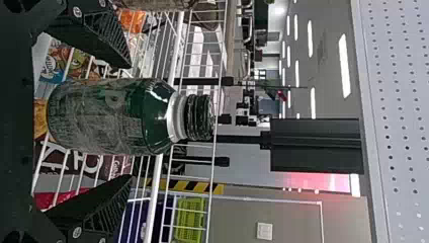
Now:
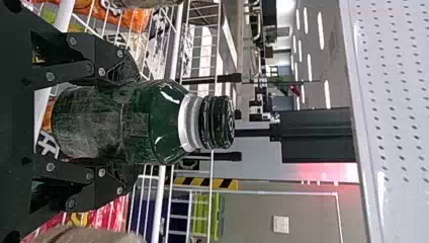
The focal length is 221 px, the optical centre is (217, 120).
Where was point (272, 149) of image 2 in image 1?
[262, 157]
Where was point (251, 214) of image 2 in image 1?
[235, 219]
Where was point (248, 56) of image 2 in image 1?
[238, 57]
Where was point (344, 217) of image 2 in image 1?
[326, 225]
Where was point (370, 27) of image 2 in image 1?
[385, 48]
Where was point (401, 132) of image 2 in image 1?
[415, 163]
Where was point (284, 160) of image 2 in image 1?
[273, 168]
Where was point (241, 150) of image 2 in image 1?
[229, 155]
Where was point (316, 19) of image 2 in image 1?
[306, 27]
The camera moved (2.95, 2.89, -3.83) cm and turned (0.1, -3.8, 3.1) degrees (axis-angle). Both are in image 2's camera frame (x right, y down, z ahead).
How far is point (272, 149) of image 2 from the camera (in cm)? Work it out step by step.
Match in image 1: (262, 157)
Lens distortion: small
Corrected for the turn = (262, 157) rotated by (-0.1, 3.8, -3.1) degrees = (279, 155)
Disparity in x = 279 − 272 = 7 px, too small to triangulate
Depth by eye ≈ 200.1 cm
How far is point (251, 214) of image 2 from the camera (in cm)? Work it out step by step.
Match in image 1: (235, 219)
Lens distortion: small
Corrected for the turn = (235, 219) rotated by (-0.1, 3.8, -3.1) degrees = (255, 219)
Disparity in y = 219 − 214 = 5 px, too small to triangulate
Depth by eye ≈ 186.9 cm
